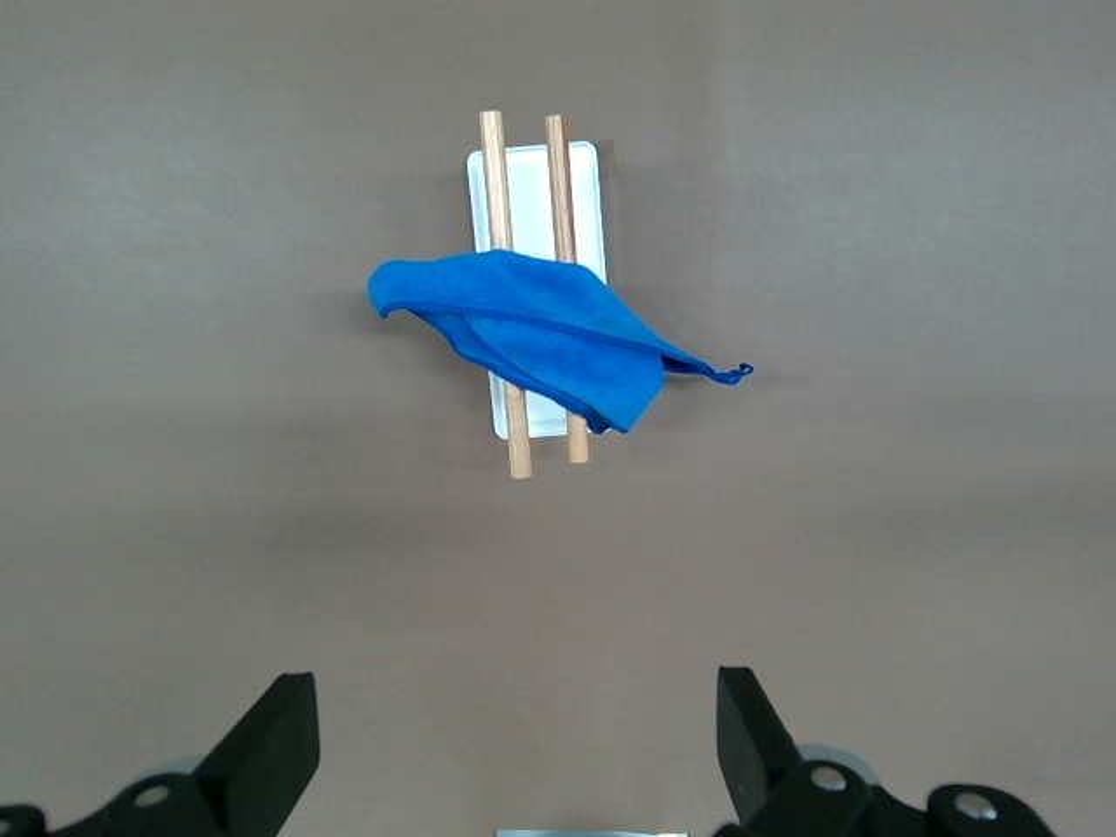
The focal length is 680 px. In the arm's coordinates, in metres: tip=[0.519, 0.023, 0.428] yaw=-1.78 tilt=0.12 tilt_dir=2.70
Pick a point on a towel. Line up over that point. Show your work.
Towel: pixel (543, 330)
Going straight down, the gripper lands at: (565, 396)
Offset right in the picture ≈ -0.009 m
Offset up in the picture ≈ 0.067 m
Picture right, in the arm's axes = (cos(yaw), sin(yaw)) = (cos(-1.78), sin(-1.78)) = (-0.208, -0.978)
Picture up, in the arm's axes = (-sin(yaw), cos(yaw)) = (0.978, -0.208)
Move = offset right × picture right + offset up × picture up = -0.009 × (-0.208, -0.978) + 0.067 × (0.978, -0.208) = (0.067, -0.005) m
New position = tip + move = (0.519, 0.023) + (0.067, -0.005) = (0.586, 0.018) m
Distance to move = √(0.067² + (-0.005)²) = 0.067 m
Lined up to begin with (within 0.02 m)? 0.067 ≥ 0.02, so no
